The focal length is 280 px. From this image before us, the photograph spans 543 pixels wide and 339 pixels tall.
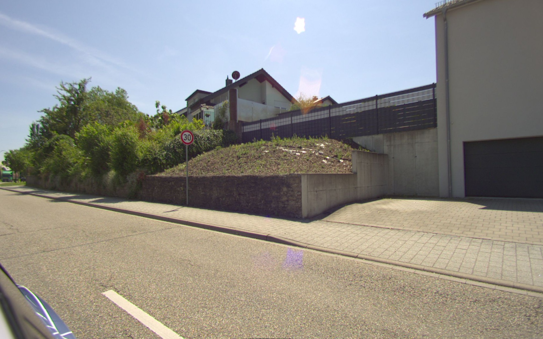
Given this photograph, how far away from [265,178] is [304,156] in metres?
3.23

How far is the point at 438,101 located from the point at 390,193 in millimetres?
4181

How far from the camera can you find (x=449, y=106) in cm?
1106

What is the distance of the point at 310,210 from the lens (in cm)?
776

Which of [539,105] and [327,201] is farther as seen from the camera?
[539,105]

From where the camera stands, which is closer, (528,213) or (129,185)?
(528,213)

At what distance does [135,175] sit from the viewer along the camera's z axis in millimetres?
14693

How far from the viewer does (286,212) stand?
8259 mm

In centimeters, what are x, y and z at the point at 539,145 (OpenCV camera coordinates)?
(944, -79, 980)

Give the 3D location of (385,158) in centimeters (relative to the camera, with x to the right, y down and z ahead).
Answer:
(524, -43, 1250)

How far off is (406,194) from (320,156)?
424 centimetres

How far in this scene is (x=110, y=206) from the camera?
39.0 ft

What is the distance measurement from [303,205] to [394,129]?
7367mm

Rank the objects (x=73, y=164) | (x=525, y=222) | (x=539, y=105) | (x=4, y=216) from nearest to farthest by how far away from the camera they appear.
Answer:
(x=525, y=222) → (x=539, y=105) → (x=4, y=216) → (x=73, y=164)

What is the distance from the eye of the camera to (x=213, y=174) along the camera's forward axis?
11.5 m

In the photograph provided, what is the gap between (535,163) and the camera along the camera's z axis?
9863 mm

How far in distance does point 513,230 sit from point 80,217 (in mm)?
12031

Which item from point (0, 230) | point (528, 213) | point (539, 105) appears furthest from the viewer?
point (539, 105)

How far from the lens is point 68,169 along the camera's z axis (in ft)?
74.7

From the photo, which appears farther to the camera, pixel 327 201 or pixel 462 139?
pixel 462 139

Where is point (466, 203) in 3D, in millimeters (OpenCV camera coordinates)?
(6262, 1068, 8855)

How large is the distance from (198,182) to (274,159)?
10.5 ft

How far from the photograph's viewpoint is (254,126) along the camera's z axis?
18.7m
